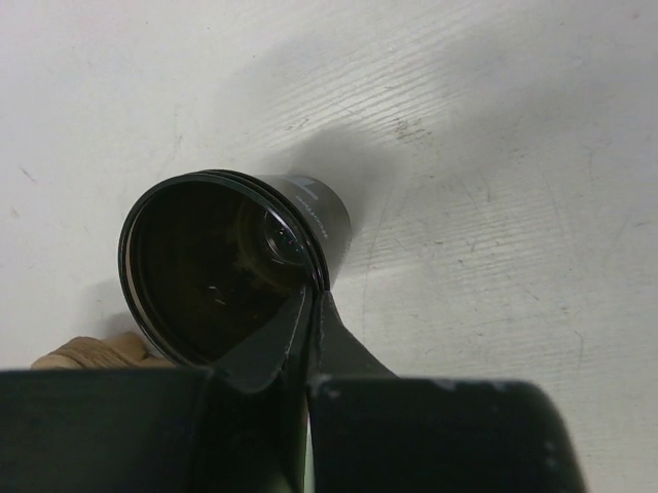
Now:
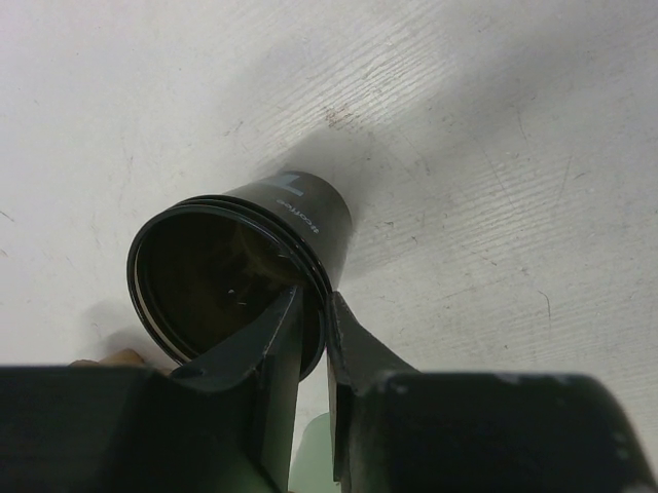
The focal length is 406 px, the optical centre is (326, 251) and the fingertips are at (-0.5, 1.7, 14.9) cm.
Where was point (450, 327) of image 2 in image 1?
[479, 354]
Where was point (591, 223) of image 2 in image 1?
[640, 272]
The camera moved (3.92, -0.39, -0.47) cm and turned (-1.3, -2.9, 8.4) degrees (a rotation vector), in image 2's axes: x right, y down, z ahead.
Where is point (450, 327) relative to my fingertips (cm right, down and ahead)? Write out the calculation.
Same point in image 1: (479, 354)
Lens distortion: small
Without the rotation = (479, 354) rotated by (1.3, 2.9, -8.4) degrees = (515, 321)
Disparity in x = 515 - 450 = 65 px
Pixels from centre = 515 - 326 = 189 px
Depth = (focal length * move right - pixels from centre * move ahead) / disparity = (406 * 3.92 - 189 * (-0.47)) / 65 = (1591.52 - (-88.83)) / 65 = 1680.35 / 65 = 25.9 cm
Right of the camera = (x - centre x) * depth / focal length = (450 - 326) * 25.9 / 406 = 7.9 cm
Down from the camera = (y - centre y) * depth / focal length = (327 - 251) * 25.9 / 406 = 4.8 cm
From the fingertips = (right, down, depth) - fingertips = (7.9, 4.8, 25.9) - (-0.5, 1.7, 14.9) = (8.4, 3.1, 11.0) cm
Between the fingers? no
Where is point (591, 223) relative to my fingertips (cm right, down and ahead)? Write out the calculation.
Same point in image 1: (640, 272)
Lens distortion: small
Without the rotation = (640, 272) rotated by (1.3, 2.9, -8.4) degrees = (673, 214)
Disparity in x = 673 - 591 = 82 px
Pixels from centre = 673 - 326 = 347 px
Depth = (focal length * move right - pixels from centre * move ahead) / disparity = (406 * 3.92 - 347 * (-0.47)) / 82 = (1591.52 - (-163.09)) / 82 = 1754.61 / 82 = 21.4 cm
Right of the camera ≈ 14.2 cm
Down from the camera ≈ -1.5 cm
From the fingertips = (right, down, depth) - fingertips = (14.2, -1.5, 21.4) - (-0.5, 1.7, 14.9) = (14.7, -3.2, 6.5) cm
Between the fingers? no
